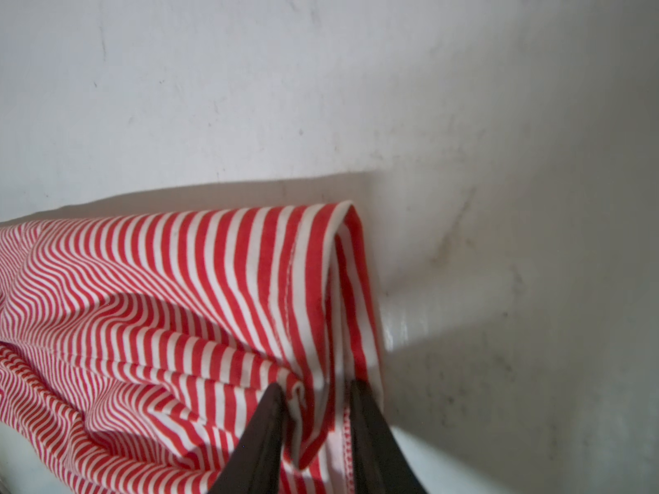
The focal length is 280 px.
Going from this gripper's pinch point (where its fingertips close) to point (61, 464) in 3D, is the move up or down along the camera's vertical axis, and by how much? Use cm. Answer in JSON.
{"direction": "down", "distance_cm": 10.6}

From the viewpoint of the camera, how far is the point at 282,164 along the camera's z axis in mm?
92

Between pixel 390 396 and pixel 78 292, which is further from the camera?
pixel 78 292

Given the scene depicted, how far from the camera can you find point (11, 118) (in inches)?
6.95

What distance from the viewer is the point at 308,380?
8.7cm

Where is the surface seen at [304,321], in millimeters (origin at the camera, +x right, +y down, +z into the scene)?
(-8, 21, 82)

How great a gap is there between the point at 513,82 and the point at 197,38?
10.4cm

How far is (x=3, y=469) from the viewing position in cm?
36.7

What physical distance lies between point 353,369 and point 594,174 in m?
0.078

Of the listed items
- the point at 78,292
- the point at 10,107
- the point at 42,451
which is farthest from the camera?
the point at 42,451

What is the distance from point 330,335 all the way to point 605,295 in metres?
0.067

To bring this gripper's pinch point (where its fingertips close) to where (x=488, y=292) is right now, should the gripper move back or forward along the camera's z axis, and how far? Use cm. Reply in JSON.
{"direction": "back", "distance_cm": 2.0}

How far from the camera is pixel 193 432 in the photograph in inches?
5.12

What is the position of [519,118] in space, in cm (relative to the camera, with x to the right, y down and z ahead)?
(4.4, -2.8, 6.6)

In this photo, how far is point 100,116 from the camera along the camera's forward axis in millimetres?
132

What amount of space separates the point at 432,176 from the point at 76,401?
0.908ft

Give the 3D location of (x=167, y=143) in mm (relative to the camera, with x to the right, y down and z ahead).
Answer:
(-70, -42, 114)

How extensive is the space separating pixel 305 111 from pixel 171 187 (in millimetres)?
72

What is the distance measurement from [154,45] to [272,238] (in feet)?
0.311

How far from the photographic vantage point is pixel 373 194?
83 mm

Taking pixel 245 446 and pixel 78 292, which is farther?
pixel 78 292

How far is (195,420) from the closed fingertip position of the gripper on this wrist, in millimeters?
69

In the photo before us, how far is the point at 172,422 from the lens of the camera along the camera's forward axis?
0.133m

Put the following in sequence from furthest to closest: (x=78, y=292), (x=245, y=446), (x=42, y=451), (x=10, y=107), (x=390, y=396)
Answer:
1. (x=42, y=451)
2. (x=10, y=107)
3. (x=78, y=292)
4. (x=390, y=396)
5. (x=245, y=446)

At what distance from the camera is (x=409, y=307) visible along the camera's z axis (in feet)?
0.280

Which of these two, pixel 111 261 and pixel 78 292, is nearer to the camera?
pixel 111 261

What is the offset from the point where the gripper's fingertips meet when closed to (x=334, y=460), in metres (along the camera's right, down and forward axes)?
(0.008, 0.023, 0.006)
